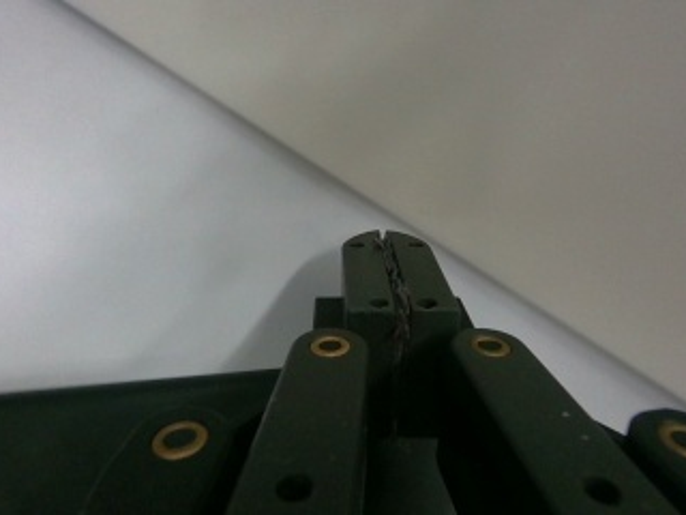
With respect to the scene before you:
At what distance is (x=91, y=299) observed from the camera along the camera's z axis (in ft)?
0.329

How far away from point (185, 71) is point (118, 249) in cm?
5.6

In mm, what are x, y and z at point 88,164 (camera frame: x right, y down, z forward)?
(-63, -23, 115)

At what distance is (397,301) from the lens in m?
0.082

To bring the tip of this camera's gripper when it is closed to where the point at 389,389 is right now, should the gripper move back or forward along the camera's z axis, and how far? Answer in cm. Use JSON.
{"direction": "back", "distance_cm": 3.4}

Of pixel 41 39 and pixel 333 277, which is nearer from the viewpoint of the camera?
pixel 333 277

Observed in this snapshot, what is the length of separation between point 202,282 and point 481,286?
0.065 metres

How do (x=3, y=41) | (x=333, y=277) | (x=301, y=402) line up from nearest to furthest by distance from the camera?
(x=301, y=402) → (x=333, y=277) → (x=3, y=41)

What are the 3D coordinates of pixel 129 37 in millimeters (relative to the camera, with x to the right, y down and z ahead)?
(-60, -62, 129)

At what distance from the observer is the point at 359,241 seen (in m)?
0.102

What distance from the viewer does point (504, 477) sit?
0.180 ft

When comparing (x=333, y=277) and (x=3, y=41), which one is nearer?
(x=333, y=277)

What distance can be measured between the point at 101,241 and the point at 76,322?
2.0cm

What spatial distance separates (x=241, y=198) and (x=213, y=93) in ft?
0.123

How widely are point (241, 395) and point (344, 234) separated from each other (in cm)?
4.3

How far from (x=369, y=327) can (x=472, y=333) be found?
0.017 m

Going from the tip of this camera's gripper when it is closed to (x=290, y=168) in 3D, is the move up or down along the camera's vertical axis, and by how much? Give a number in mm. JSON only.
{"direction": "up", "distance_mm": 29}

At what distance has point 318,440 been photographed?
54mm

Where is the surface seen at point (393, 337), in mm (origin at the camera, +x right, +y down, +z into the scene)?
(8, 14, 79)

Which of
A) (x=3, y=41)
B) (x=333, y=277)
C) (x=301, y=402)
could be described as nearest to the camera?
(x=301, y=402)

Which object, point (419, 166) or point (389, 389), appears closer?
point (389, 389)

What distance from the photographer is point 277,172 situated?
11.0 centimetres

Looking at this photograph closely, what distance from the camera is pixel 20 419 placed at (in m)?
0.075

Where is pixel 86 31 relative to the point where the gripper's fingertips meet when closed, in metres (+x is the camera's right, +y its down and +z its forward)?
(-0.082, -0.073, 0.019)

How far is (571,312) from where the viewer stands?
0.107m

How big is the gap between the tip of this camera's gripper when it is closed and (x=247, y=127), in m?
0.051

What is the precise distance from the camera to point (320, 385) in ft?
0.210
